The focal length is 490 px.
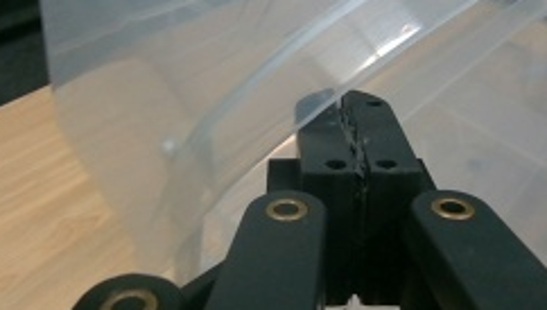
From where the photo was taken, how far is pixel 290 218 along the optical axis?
7.5cm

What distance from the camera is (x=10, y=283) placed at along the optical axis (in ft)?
1.147

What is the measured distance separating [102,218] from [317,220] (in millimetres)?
345

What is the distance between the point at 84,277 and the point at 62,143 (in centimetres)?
14.3

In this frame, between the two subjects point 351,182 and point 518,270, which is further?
point 351,182

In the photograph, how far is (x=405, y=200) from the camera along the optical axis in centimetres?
8.4

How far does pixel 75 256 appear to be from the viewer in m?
0.364

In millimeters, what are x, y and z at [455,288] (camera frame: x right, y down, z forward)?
(23, 17, 62)

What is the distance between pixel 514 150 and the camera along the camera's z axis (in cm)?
34.0

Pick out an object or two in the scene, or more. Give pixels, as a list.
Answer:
- curved lid (220,5)

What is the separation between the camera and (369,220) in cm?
8.5

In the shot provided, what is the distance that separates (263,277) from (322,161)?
2.9cm

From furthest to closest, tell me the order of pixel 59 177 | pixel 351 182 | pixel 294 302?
pixel 59 177, pixel 351 182, pixel 294 302

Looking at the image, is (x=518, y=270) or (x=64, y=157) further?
(x=64, y=157)

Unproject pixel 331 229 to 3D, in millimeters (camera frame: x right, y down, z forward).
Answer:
(10, 13, 86)

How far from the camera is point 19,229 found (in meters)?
0.381

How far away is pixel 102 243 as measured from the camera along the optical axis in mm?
371
